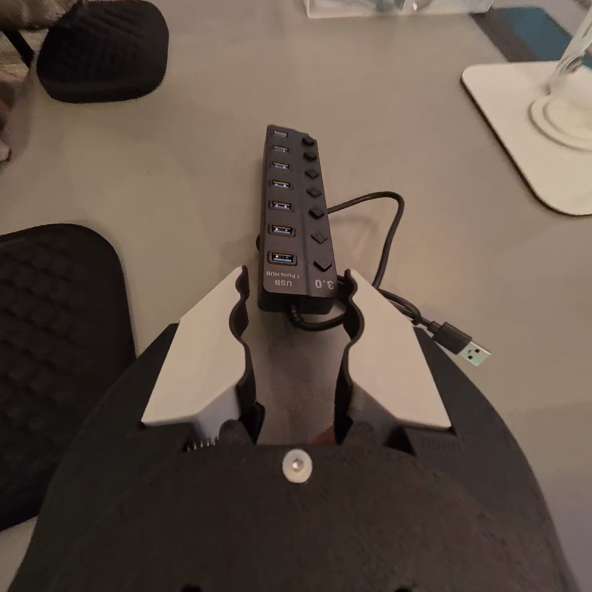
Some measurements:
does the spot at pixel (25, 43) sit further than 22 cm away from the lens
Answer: Yes.
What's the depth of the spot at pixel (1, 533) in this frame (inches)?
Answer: Around 5.1 in.
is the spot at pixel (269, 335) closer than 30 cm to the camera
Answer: Yes.
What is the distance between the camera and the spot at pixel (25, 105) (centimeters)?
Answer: Roughly 26.0 cm.
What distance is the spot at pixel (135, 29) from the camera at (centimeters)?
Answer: Close to 29.2 cm.
